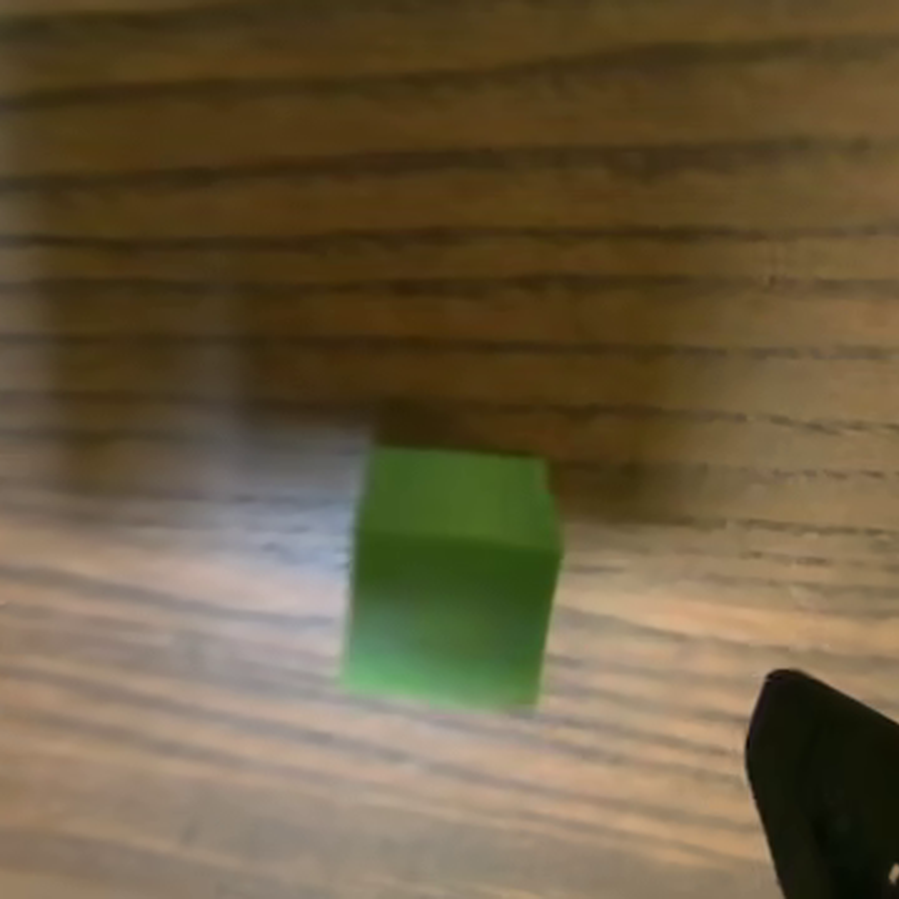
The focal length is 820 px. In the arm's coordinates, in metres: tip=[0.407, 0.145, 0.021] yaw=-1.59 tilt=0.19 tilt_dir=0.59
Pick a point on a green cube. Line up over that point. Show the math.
Green cube: pixel (453, 575)
Going straight down, the gripper lands at: (358, 655)
Gap right in the image ≈ 0.012 m
Gap up in the image ≈ 0.013 m
Image right, in the arm's axes = (cos(yaw), sin(yaw)) = (cos(-1.59), sin(-1.59)) = (-0.019, -1.000)
Image up, in the arm's axes = (-sin(yaw), cos(yaw)) = (1.000, -0.019)
Move = gap right * image right + gap up * image up = 0.012 * (-0.019, -1.000) + 0.013 * (1.000, -0.019) = (0.013, -0.012) m
Goal = tip + move = (0.407, 0.145) + (0.013, -0.012) = (0.420, 0.133) m
Length of the move = sqrt(0.013^2 + (-0.012)^2) = 0.018 m
Lined up already (within 0.02 m)? 0.018 < 0.02, so yes
